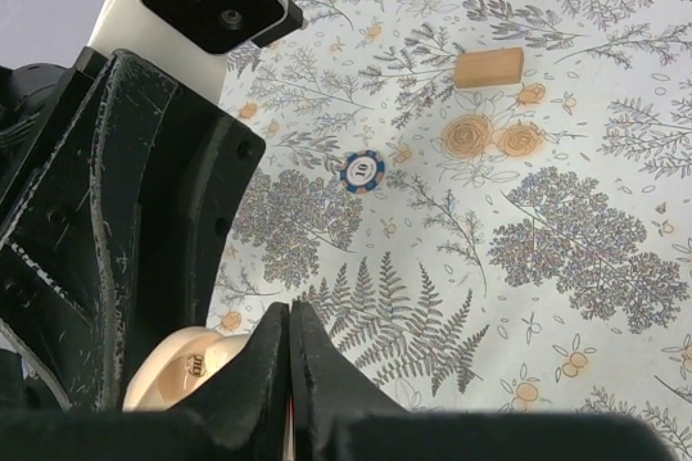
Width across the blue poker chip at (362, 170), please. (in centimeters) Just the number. 4
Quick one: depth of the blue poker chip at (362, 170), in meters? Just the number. 0.47
